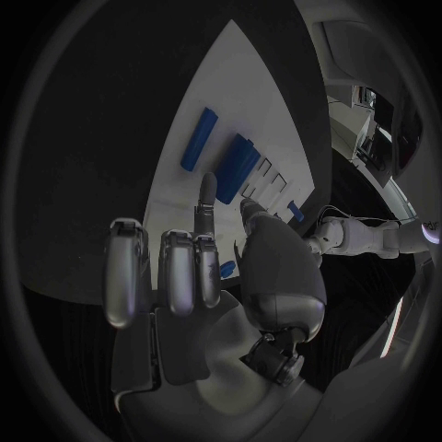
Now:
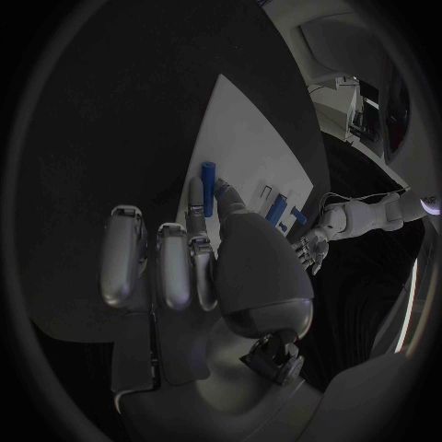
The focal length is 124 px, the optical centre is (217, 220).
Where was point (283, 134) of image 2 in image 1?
[292, 112]
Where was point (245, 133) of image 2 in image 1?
[251, 89]
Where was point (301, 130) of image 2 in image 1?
[312, 119]
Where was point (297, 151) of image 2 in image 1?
[305, 140]
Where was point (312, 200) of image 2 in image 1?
[311, 204]
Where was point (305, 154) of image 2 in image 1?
[312, 147]
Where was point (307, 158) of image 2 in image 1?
[313, 154]
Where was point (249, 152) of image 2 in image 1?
[252, 112]
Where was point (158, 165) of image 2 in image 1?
[148, 92]
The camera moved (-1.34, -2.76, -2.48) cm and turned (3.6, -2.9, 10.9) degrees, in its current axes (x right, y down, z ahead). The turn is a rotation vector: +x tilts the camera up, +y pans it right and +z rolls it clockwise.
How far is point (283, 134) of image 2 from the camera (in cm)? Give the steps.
Same point in image 1: (292, 112)
Lens distortion: too large to triangulate
Depth ~ 16.6 cm
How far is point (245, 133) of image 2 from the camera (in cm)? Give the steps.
Same point in image 1: (251, 89)
Lens distortion: too large to triangulate
Depth ~ 13.4 cm
